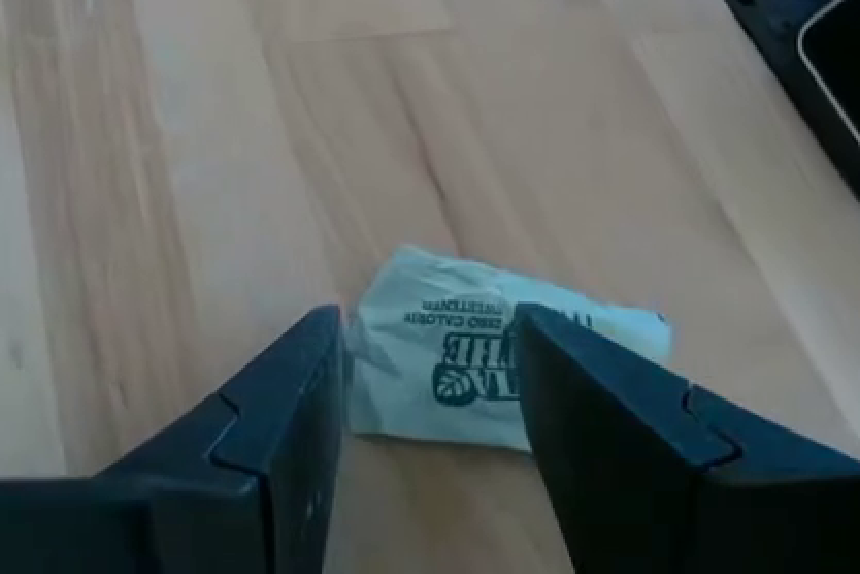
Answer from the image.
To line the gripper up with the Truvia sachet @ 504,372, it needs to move 0.01m right.
